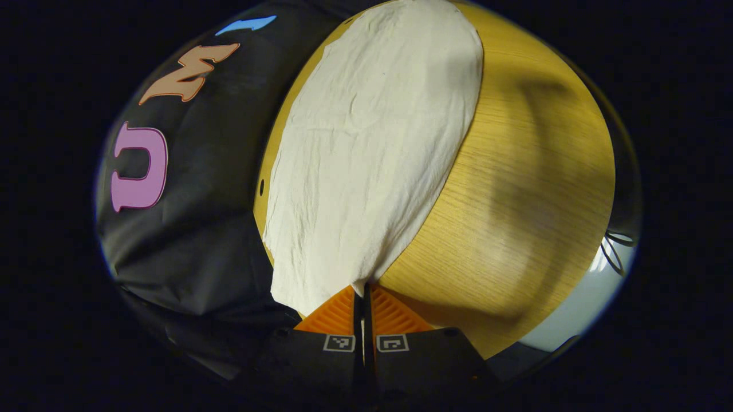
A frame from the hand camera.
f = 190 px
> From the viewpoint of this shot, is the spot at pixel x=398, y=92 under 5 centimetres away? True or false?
False.
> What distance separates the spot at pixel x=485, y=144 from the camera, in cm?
Estimated at 7.8 centimetres.
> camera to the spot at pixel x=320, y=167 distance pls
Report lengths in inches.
Close to 7.5 inches.
